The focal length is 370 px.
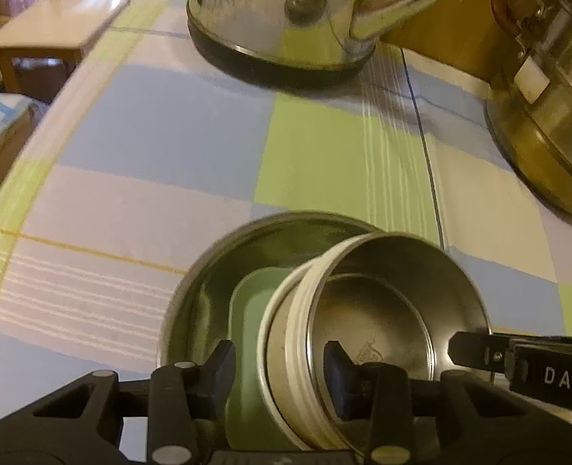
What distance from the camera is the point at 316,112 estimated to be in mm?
370

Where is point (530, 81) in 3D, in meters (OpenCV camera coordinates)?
(0.282, -0.181, 0.340)

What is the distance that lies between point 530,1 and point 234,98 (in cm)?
37.7

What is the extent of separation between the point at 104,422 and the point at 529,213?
1.513 feet

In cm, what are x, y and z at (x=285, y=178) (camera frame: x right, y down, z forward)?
(0.0, -4.6, 31.6)

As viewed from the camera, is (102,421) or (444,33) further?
(444,33)

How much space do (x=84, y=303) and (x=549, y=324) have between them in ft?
1.370

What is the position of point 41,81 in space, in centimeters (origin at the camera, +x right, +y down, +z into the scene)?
(-99.4, -64.0, 120.1)

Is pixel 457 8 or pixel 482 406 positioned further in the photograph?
pixel 457 8

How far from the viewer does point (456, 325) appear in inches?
7.08

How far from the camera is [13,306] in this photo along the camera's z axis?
0.672 feet

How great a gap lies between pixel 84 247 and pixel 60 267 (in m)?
0.024

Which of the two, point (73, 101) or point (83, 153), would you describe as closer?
point (83, 153)

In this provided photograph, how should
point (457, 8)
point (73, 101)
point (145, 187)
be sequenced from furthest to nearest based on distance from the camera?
point (457, 8)
point (73, 101)
point (145, 187)

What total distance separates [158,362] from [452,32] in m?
0.564

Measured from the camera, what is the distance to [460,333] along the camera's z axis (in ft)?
0.540

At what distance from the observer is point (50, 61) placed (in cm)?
127.3

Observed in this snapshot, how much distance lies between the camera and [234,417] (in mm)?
205

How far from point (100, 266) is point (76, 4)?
1.283 metres

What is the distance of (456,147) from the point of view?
403mm

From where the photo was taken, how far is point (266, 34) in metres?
0.322

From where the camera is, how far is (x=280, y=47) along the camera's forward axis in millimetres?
332

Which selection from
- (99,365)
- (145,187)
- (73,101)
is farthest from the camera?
(73,101)
